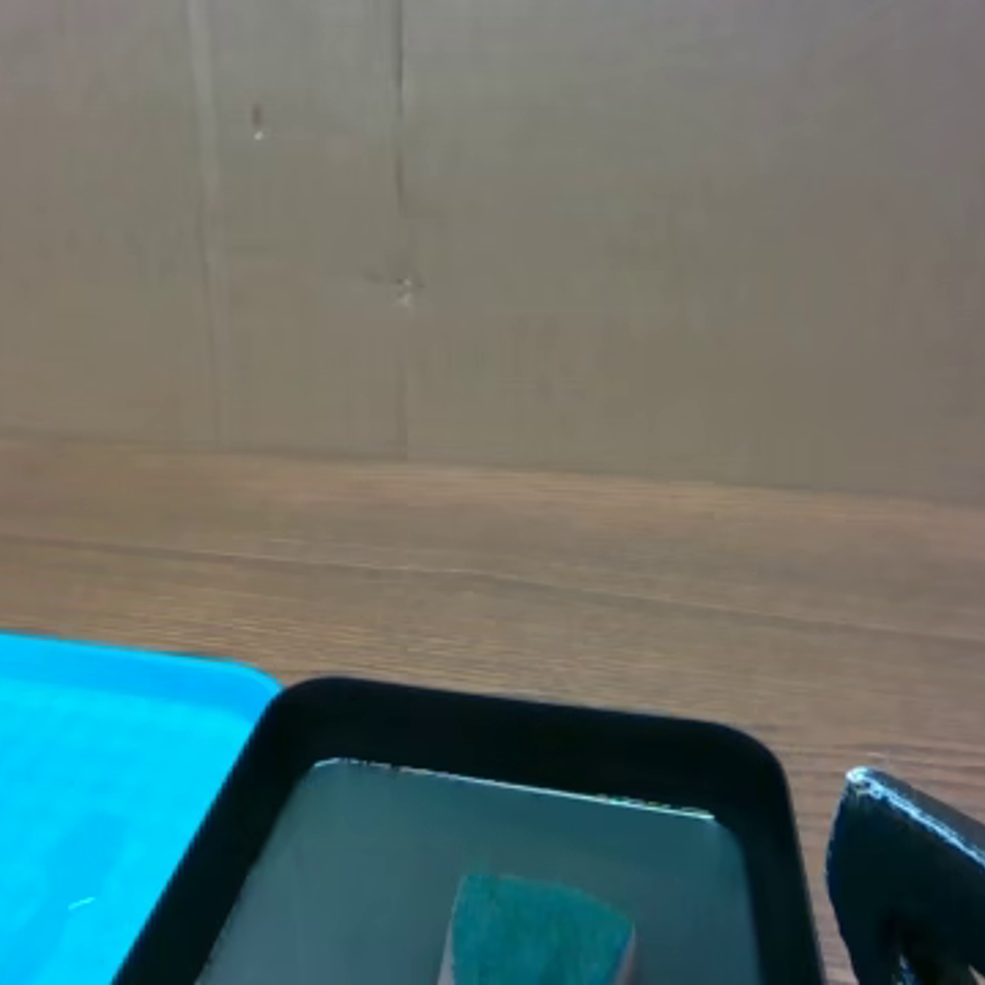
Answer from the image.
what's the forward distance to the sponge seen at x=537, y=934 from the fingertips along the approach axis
~10.7 centimeters
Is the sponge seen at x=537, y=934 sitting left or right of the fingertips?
right
